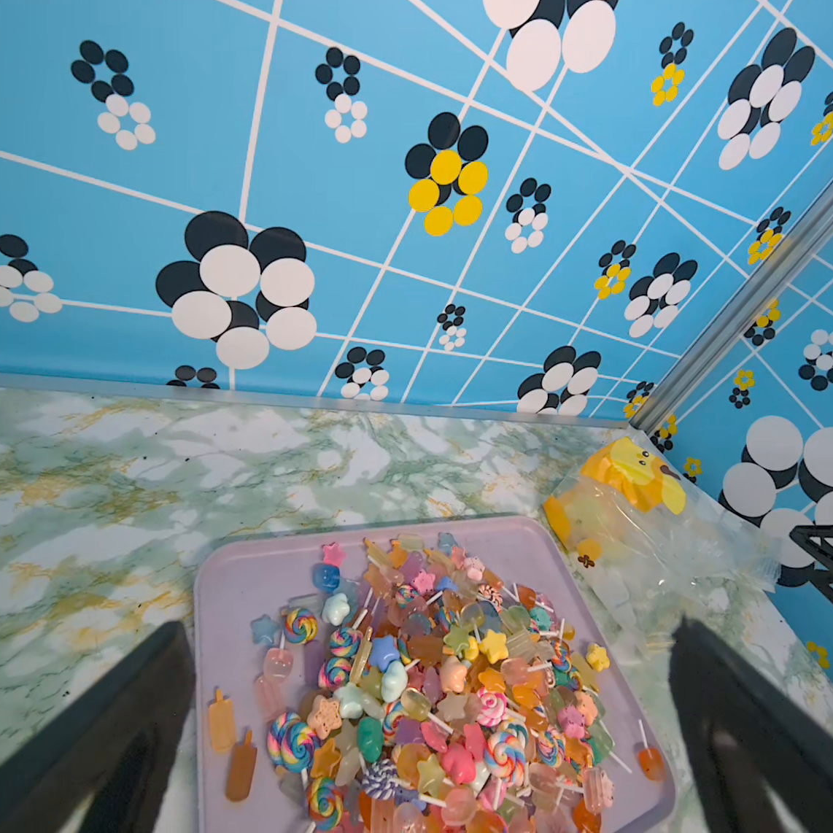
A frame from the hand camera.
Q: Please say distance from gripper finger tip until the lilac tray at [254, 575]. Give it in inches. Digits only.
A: 14.5
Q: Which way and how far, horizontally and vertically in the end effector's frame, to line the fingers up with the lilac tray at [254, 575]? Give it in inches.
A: 5.6 left, 9.7 down
